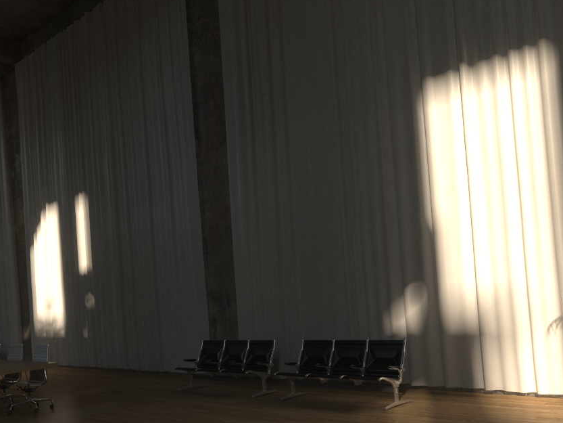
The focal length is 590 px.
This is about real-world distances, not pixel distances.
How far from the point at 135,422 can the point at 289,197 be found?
4524 mm

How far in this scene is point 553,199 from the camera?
7.30 meters

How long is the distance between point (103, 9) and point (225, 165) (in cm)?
575

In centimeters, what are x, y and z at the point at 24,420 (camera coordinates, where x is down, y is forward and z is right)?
(299, 826, -369)

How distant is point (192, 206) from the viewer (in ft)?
39.6

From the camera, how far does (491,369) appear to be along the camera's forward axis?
7663 mm

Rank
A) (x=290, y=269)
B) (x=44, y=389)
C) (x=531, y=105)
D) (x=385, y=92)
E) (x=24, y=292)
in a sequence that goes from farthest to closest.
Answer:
(x=24, y=292) → (x=44, y=389) → (x=290, y=269) → (x=385, y=92) → (x=531, y=105)

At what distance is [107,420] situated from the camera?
25.7 ft

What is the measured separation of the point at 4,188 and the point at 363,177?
514 inches

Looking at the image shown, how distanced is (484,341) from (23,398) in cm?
807

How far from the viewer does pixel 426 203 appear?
8.56 m

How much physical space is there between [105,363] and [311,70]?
28.0 feet

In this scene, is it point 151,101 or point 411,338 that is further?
point 151,101

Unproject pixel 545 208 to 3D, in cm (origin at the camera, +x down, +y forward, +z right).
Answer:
(-4, 743, 328)

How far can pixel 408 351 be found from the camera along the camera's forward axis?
849cm

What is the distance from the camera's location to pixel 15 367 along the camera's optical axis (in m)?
8.51

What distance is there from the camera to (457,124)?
830cm

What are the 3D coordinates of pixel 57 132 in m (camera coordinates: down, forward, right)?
(-2.04, 15.95, -5.88)

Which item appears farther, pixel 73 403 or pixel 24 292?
pixel 24 292

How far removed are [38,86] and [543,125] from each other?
13.7 metres

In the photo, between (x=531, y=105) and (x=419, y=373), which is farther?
(x=419, y=373)

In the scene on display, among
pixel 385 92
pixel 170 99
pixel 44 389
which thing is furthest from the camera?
pixel 170 99

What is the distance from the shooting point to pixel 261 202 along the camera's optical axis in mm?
10688
